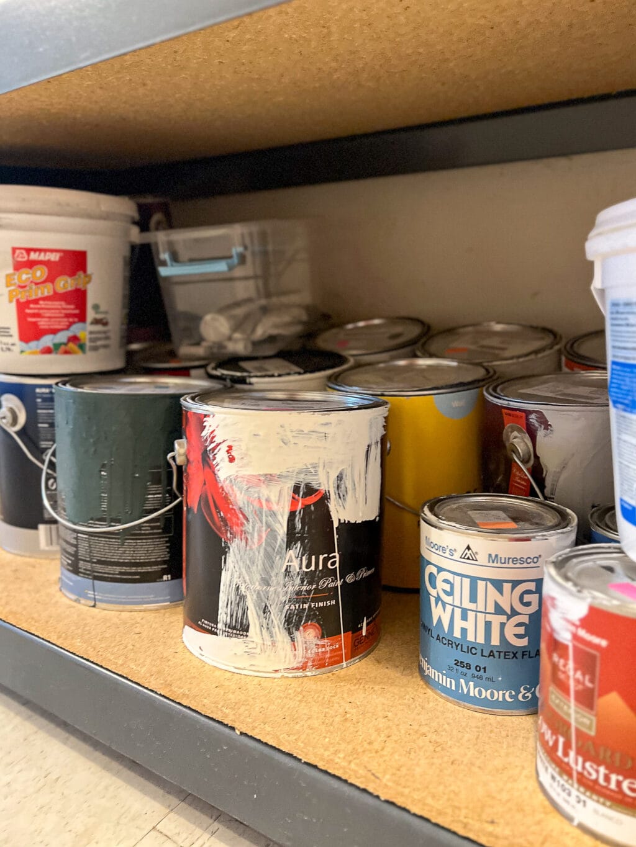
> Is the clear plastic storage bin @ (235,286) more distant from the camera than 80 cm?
yep
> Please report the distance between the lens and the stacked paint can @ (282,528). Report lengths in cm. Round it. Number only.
80
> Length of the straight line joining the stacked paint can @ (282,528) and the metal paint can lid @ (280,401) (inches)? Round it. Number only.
6
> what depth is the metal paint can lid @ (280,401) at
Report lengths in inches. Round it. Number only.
36
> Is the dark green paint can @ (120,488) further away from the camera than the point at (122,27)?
yep
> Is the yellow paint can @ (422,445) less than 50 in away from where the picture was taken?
yep
